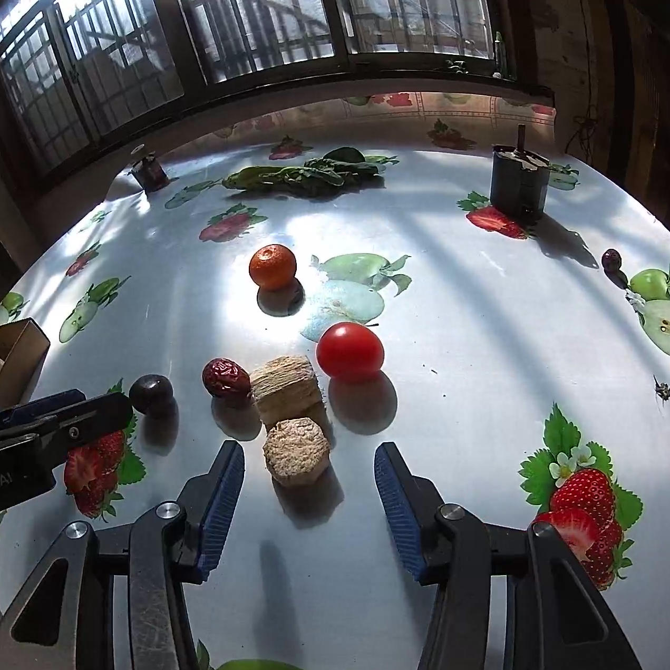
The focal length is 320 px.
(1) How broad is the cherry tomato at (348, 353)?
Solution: roughly 0.032 metres
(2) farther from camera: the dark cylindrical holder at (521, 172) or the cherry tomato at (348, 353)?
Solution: the dark cylindrical holder
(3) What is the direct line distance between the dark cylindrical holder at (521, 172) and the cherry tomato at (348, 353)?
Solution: roughly 0.238 metres
